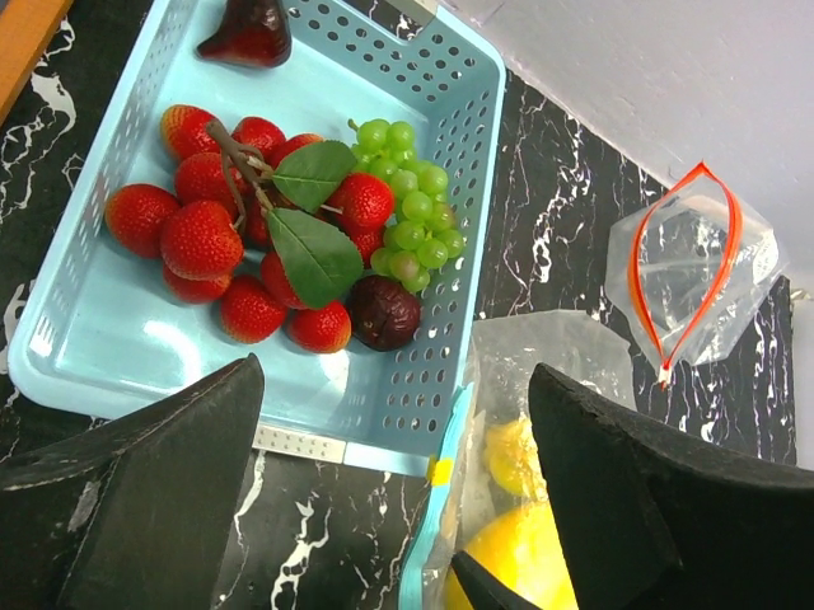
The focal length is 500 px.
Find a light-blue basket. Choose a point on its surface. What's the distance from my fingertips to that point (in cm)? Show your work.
Where the fingertips would meet: at (391, 371), depth ≈ 14.9 cm
Light-blue basket: at (191, 369), depth ≈ 28.9 cm
Ahead = object depth - fingertip depth = 28.9 - 14.9 = 14.0 cm
Right of the fingertips ≈ -11.8 cm
Down from the fingertips ≈ 1.7 cm
Distance = sqrt(ahead^2 + right^2 + down^2) = sqrt(14.0^2 + (-11.8)^2 + 1.7^2) = 18.4 cm
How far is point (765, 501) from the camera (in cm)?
5.3
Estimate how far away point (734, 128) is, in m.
0.526
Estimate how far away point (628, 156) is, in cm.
58.1
